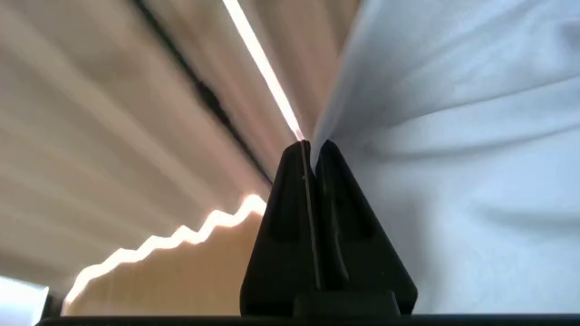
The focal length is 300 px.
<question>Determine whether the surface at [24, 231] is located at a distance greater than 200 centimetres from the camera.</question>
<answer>no</answer>
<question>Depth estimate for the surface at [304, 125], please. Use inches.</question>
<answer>40.0 inches</answer>
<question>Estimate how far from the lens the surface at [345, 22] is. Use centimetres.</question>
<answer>80.0 centimetres</answer>
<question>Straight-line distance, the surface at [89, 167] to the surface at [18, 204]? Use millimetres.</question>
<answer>308 millimetres</answer>
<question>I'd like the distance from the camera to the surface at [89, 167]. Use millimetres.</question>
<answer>941 millimetres</answer>
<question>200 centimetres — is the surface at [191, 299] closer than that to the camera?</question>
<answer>yes</answer>
